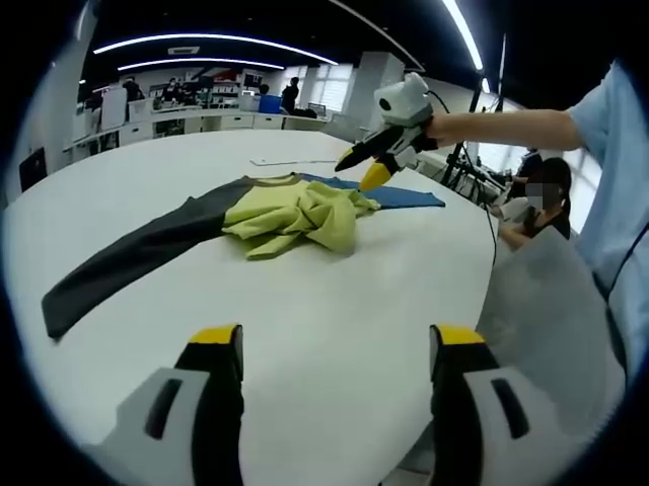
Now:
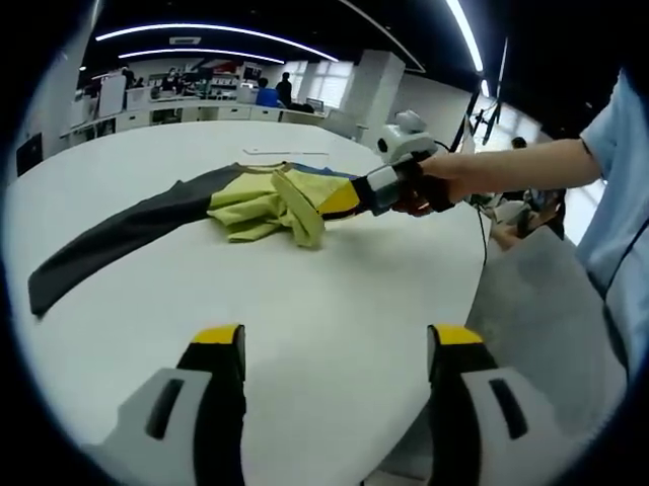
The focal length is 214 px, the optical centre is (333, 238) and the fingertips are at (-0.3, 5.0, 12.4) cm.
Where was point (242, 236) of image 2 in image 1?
[262, 251]
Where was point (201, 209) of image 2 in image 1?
[216, 226]
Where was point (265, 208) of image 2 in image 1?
[280, 219]
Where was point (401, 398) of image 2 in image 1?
[410, 399]
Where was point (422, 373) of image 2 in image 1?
[425, 373]
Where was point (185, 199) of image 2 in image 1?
[198, 217]
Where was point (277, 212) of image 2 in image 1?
[292, 223]
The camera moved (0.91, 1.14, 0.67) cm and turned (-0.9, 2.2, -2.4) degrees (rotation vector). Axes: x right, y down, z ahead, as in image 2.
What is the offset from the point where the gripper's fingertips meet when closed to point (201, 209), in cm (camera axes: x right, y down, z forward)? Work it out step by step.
In image 1: (216, 226)
Lens distortion: too large to triangulate
Estimated depth ≈ 23.9 cm
Right of the camera ≈ -17.3 cm
Down from the camera ≈ -3.8 cm
From the fingertips = (right, down, depth) - fingertips = (-17.3, -3.8, 23.9) - (-0.3, 5.0, 12.4) = (-17.0, -8.8, 11.5) cm
Between the fingers? no
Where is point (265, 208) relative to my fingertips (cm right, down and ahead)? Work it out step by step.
In image 1: (280, 219)
Lens distortion: small
Without the rotation = (280, 219) rotated by (0.9, -2.2, 2.4) degrees = (272, 213)
Disparity in x = 272 - 265 = 7 px, too small to triangulate
Estimated depth ≈ 24.9 cm
Right of the camera ≈ -8.3 cm
Down from the camera ≈ -3.7 cm
From the fingertips = (right, down, depth) - fingertips = (-8.3, -3.7, 24.9) - (-0.3, 5.0, 12.4) = (-8.0, -8.7, 12.5) cm
Between the fingers? no
